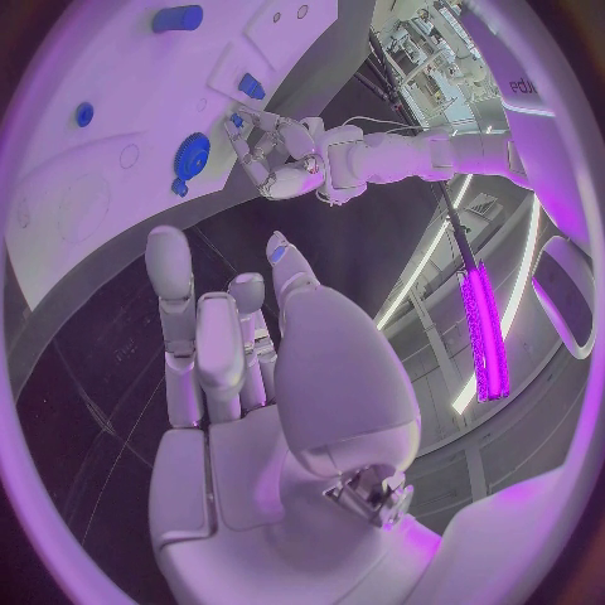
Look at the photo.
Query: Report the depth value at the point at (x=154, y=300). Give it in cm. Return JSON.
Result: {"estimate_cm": 58.9}
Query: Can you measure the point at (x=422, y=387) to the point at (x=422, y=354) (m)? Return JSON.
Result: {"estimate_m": 0.423}
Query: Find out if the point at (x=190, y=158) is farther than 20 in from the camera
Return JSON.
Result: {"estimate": false}
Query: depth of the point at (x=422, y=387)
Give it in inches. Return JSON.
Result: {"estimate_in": 75.8}
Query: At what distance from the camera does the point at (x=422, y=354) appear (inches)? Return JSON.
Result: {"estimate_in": 84.7}
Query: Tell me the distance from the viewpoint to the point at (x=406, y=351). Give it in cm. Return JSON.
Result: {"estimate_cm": 239.4}
